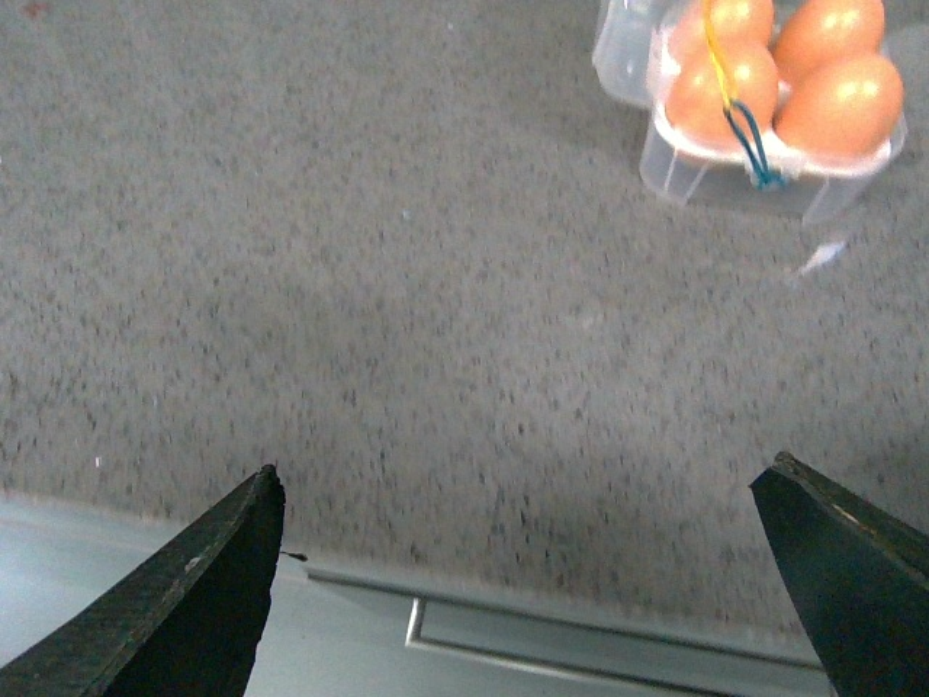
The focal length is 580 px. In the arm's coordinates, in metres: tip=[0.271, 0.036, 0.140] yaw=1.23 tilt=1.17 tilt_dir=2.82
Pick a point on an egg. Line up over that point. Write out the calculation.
Egg: at (844, 109)
Going straight down, the gripper lands at: (496, 615)
Gap right in the image ≈ 0.133 m
Gap up in the image ≈ 0.165 m
Image right, in the arm's axes = (cos(yaw), sin(yaw)) = (cos(1.23), sin(1.23)) = (0.334, 0.942)
Image up, in the arm's axes = (-sin(yaw), cos(yaw)) = (-0.942, 0.334)
Move = gap right · image right + gap up · image up = 0.133 · (0.334, 0.942) + 0.165 · (-0.942, 0.334) = (-0.111, 0.180) m
Goal = tip + move = (0.271, 0.036) + (-0.111, 0.180) = (0.160, 0.216) m
Length of the move = √((-0.111)² + 0.180²) = 0.211 m
Already lined up (within 0.02 m)? 0.211 ≥ 0.02, so no
